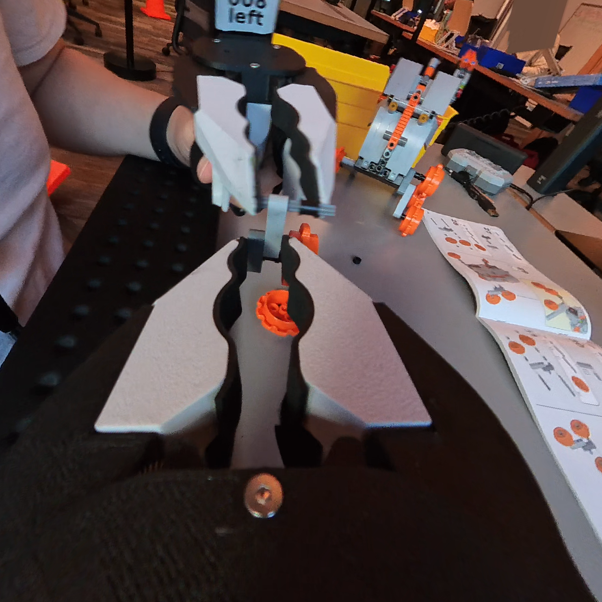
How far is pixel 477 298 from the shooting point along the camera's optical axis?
331 millimetres

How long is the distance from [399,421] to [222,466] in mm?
133

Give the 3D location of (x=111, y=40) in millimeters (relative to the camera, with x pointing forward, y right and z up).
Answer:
(2520, -1703, 2327)

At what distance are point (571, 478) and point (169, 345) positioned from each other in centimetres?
28.0

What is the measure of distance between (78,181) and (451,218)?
147.2cm

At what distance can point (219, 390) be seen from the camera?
7.1 centimetres

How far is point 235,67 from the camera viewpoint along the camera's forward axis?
0.572ft

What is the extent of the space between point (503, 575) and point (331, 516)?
0.022 m

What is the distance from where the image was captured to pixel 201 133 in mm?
146

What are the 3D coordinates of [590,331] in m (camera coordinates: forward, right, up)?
(0.360, 0.281, -0.026)

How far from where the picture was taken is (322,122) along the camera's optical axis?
0.161 meters

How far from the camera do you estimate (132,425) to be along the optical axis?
2.51 inches

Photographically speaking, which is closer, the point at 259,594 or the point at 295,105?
the point at 259,594

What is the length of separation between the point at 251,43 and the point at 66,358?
22.2cm

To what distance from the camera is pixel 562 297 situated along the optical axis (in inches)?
14.52

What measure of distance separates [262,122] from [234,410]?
177 millimetres

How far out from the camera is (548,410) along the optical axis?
0.896ft

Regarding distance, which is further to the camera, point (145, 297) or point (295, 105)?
point (145, 297)

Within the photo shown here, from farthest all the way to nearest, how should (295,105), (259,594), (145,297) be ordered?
1. (145,297)
2. (295,105)
3. (259,594)

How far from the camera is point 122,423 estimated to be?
64 mm

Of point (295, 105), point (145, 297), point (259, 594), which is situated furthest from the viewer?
point (145, 297)

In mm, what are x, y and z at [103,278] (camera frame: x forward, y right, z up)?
(196, -127, 15)
